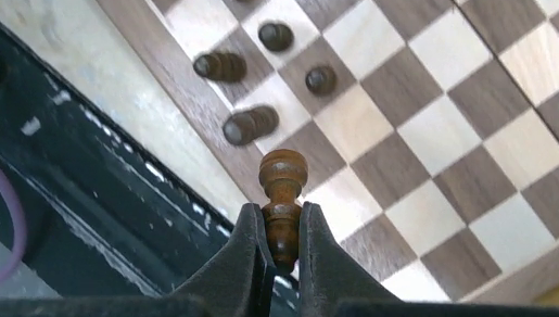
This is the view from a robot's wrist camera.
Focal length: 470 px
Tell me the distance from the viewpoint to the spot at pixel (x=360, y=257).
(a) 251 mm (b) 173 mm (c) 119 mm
a
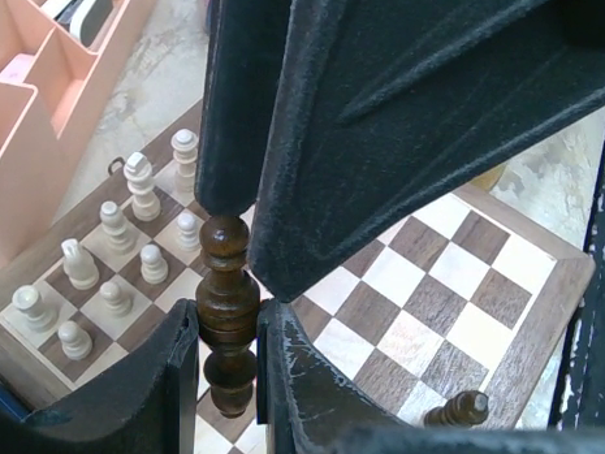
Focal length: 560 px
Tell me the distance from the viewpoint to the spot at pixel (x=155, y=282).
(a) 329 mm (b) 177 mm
a
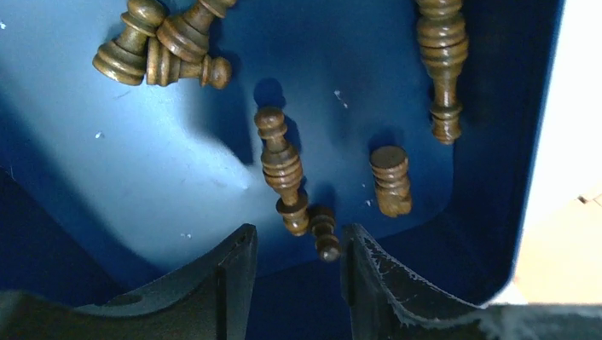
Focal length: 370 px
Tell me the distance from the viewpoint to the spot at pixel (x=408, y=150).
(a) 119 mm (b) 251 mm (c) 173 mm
c
